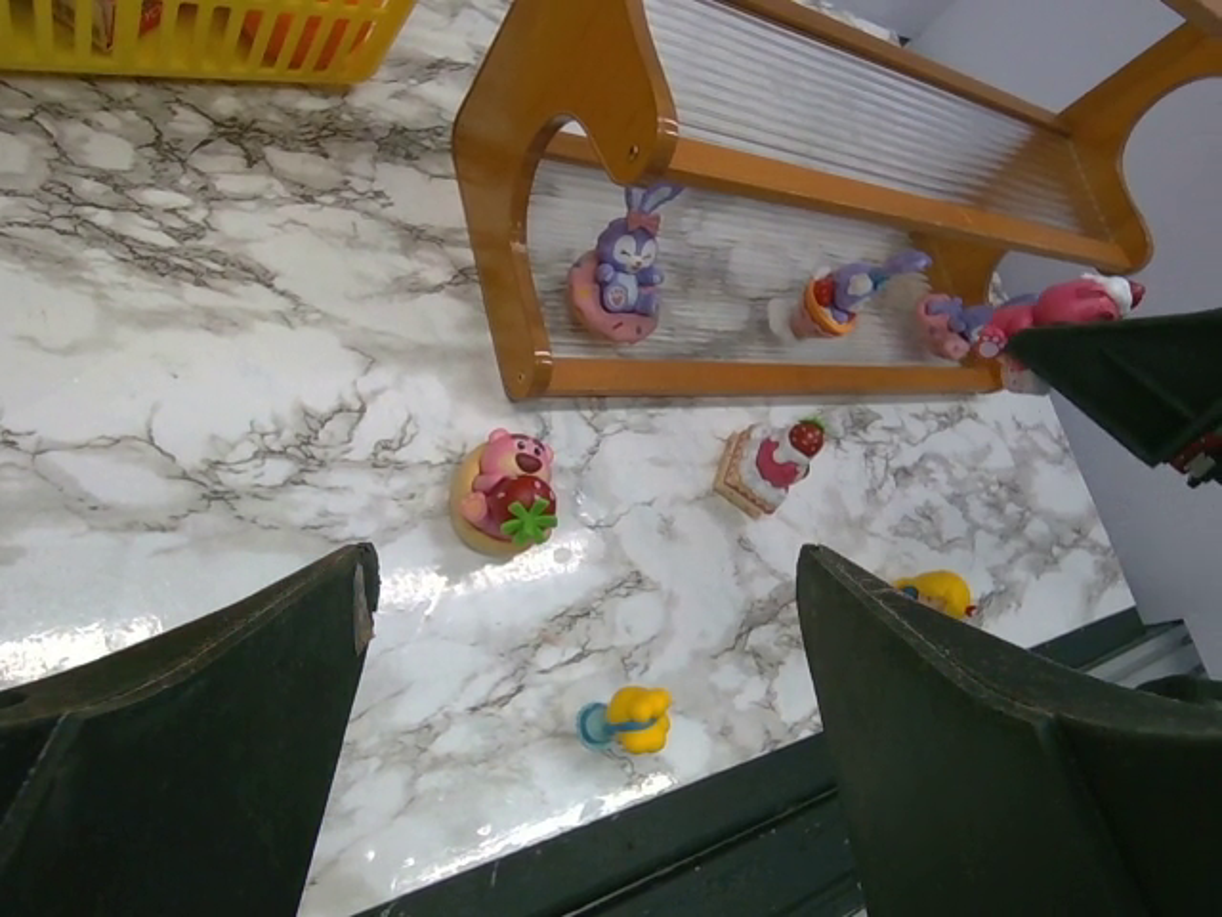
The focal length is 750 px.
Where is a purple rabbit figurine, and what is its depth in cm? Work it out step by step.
Location: (631, 276)
Opposite edges: (599, 240), (655, 251)
Apparent size = √((655 − 599)² + (251 − 240)²) = 57 px
Physical size ≈ 3.3 cm
Distance from the camera = focal length × physical size / apparent size = 750 × 3.3 / 57 = 43.4 cm
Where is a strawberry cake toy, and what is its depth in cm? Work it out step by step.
Location: (503, 497)
Opposite edges: (498, 430), (505, 556)
Apparent size = √((505 − 498)² + (556 − 430)²) = 126 px
Physical size ≈ 6.4 cm
Distance from the camera = focal length × physical size / apparent size = 750 × 6.4 / 126 = 38.1 cm
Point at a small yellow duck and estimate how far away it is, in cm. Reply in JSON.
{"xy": [944, 591], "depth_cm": 49.6}
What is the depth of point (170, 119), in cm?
37.6
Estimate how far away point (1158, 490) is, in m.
0.738
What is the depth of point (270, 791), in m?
0.104
